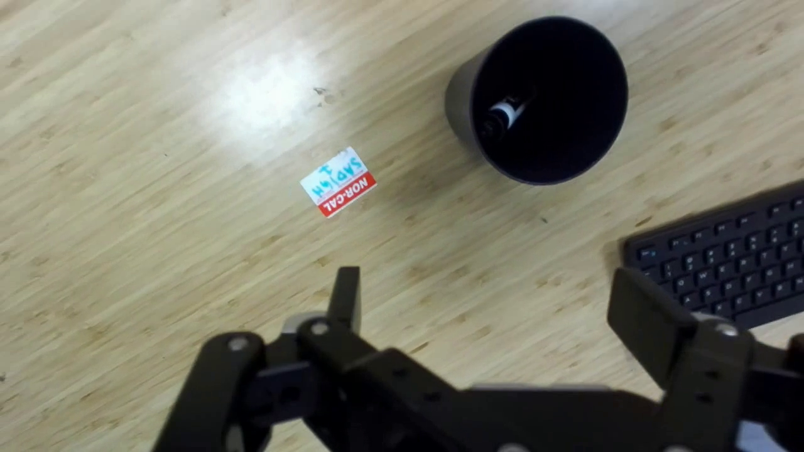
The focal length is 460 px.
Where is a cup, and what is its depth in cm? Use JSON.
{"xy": [568, 116], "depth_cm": 29.7}
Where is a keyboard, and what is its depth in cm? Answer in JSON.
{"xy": [722, 257], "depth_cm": 41.5}
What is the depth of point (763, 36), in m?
0.371
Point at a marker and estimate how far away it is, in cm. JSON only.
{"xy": [504, 115], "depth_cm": 27.8}
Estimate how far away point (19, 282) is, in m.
0.364
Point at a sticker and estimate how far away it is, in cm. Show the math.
Pixel: (338, 181)
Edge pixels: (312, 201), (364, 164)
Span in pixels = √((364 − 312)² + (201 − 164)²) = 64 px
Physical span ≈ 5.2 cm
Distance from the camera = focal length × physical span / span in pixels = 460 × 5.2 / 64 = 37.4 cm
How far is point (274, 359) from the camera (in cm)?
11.2
